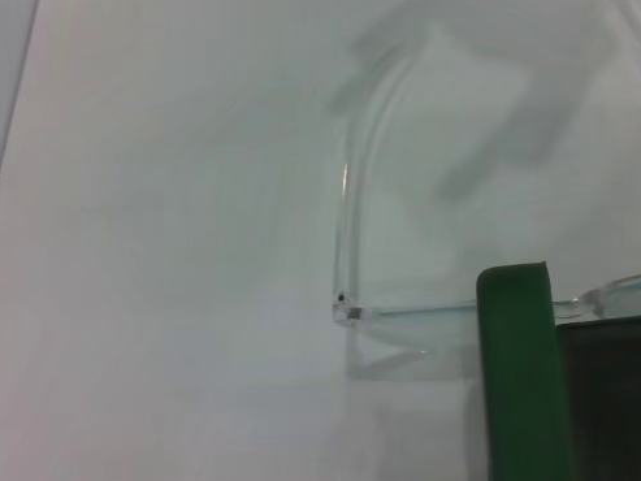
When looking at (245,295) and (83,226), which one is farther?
(83,226)

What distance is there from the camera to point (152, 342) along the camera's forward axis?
1.144 feet

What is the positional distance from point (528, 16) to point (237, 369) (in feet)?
0.612

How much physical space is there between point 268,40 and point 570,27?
14.4cm

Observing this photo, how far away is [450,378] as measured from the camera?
283mm

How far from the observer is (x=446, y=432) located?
0.277 meters

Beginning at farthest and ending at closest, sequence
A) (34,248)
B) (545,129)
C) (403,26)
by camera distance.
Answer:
(34,248), (403,26), (545,129)

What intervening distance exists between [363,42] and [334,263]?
10.7cm

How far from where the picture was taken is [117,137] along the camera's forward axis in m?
0.408

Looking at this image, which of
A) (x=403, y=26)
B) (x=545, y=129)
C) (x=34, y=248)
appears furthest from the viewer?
(x=34, y=248)

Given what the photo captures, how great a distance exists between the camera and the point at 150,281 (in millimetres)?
363

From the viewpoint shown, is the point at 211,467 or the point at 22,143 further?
the point at 22,143

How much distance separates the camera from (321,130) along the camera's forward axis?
35.0 centimetres

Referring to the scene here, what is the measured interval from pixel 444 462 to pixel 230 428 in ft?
0.289

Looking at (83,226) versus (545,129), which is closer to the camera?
(545,129)

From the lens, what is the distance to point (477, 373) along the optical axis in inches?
10.98

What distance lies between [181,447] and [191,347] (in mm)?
41

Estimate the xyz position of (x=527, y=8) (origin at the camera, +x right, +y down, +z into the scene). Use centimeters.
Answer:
(8.5, -9.5, 32.5)

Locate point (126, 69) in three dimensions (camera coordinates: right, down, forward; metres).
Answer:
(-0.104, -0.092, 0.425)

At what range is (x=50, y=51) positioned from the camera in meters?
0.462

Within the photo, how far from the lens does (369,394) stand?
11.61 inches

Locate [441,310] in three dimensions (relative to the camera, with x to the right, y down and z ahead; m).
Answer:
(0.045, 0.026, 0.292)

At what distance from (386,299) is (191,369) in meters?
0.090
